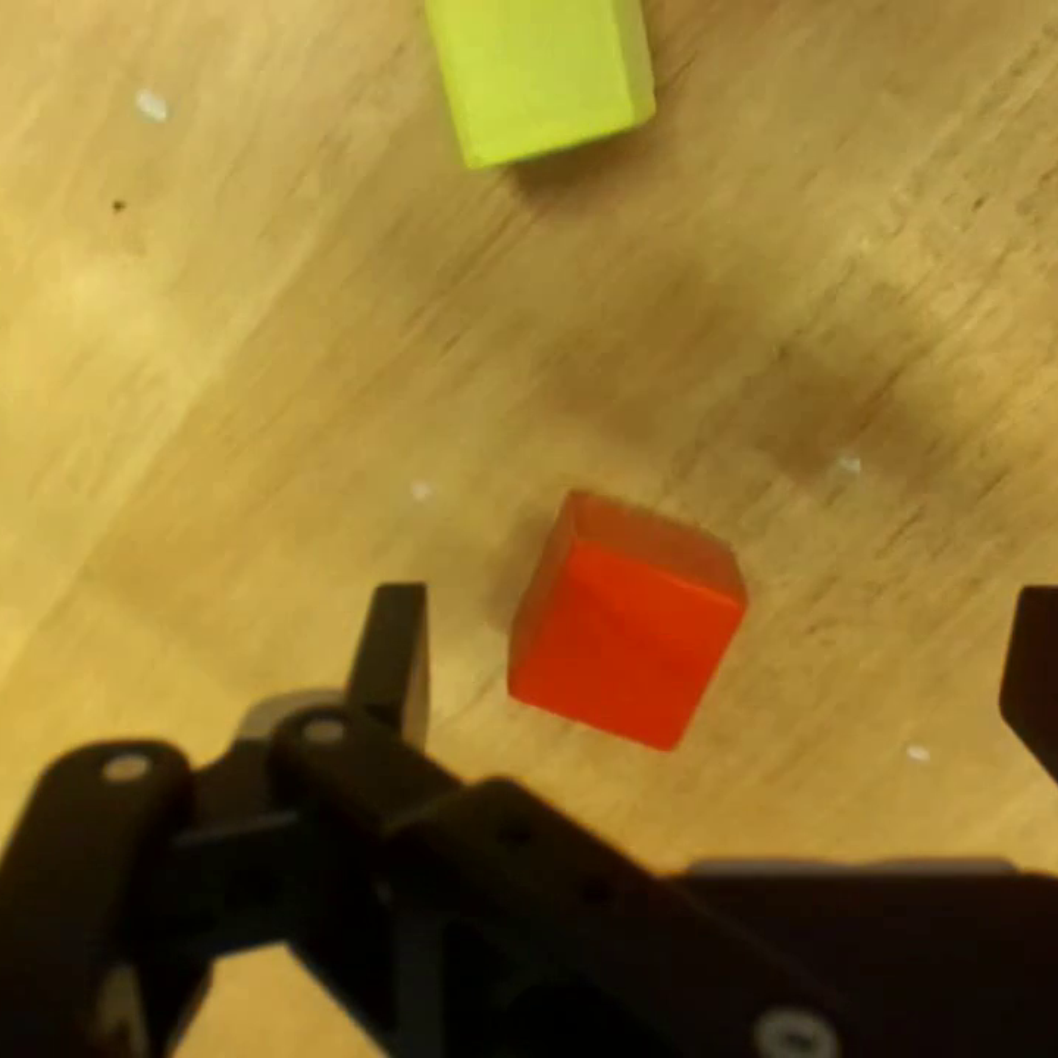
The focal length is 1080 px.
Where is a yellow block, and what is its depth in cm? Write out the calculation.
Pixel: (547, 68)
Opposite edges: (445, 86), (645, 43)
Apparent size = sqrt((645 - 445)^2 + (86 - 43)^2) = 205 px
Physical size: about 3.2 cm
Distance = focal length * physical size / apparent size = 1080 * 3.2 / 205 = 16.9 cm
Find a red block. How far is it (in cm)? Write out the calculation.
Pixel: (631, 607)
Opposite edges: (589, 723), (665, 519)
Apparent size = sqrt((665 - 589)^2 + (723 - 519)^2) = 218 px
Physical size: about 4.4 cm
Distance = focal length * physical size / apparent size = 1080 * 4.4 / 218 = 21.8 cm
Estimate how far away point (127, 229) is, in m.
0.21
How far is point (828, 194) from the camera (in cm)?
20.0
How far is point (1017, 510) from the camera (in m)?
0.22
